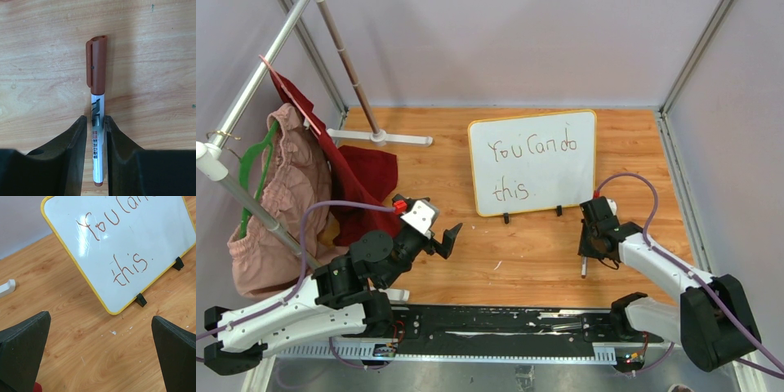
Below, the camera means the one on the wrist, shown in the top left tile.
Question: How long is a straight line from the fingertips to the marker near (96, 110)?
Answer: Approximately 0.015 m.

